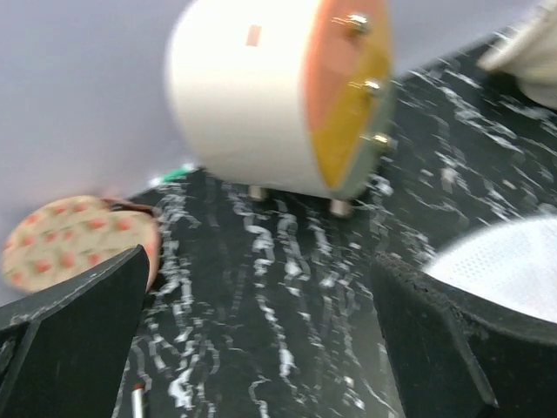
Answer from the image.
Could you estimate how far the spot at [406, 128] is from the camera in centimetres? Around 54.0cm.
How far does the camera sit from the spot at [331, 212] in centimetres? Around 49.4cm.
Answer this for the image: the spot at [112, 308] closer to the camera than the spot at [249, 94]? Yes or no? Yes.
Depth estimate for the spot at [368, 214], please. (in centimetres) Around 47.5cm.
